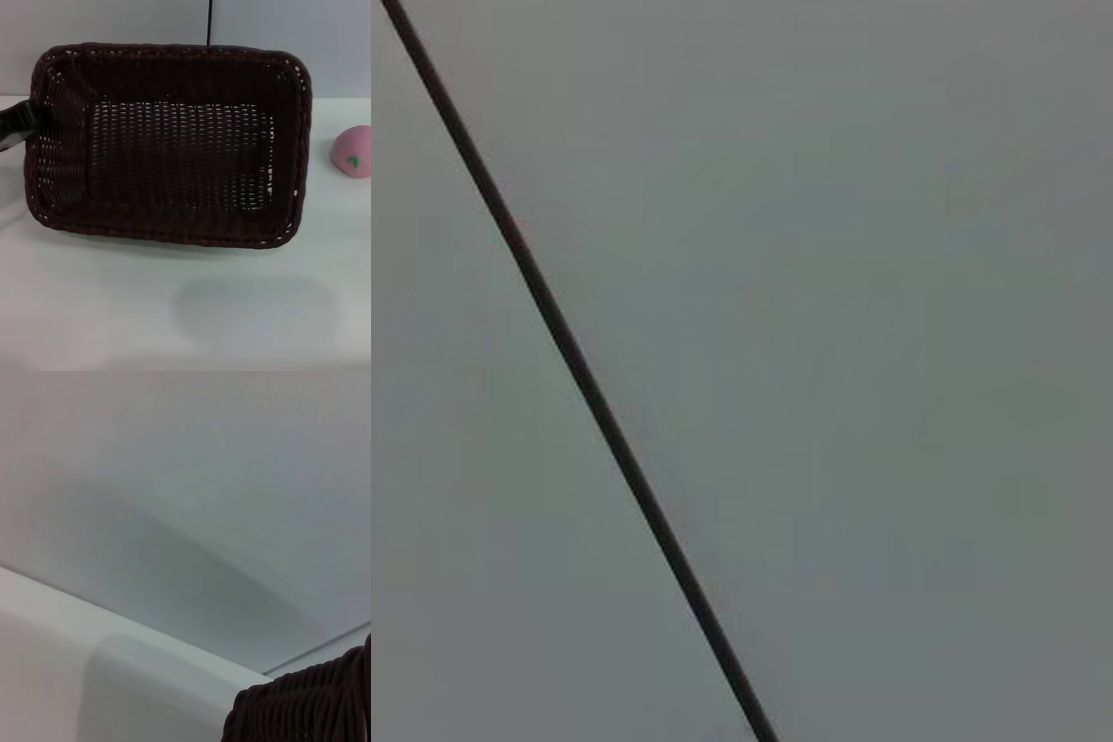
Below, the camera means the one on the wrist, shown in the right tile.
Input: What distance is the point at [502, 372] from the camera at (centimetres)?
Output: It's roughly 27.7 cm from the lens.
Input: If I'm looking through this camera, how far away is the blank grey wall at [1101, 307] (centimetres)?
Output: Somewhere near 27.9 cm.
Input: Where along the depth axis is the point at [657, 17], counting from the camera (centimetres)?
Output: About 28.8 cm.
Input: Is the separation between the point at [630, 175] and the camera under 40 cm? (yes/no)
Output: yes
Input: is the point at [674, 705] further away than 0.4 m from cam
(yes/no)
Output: no
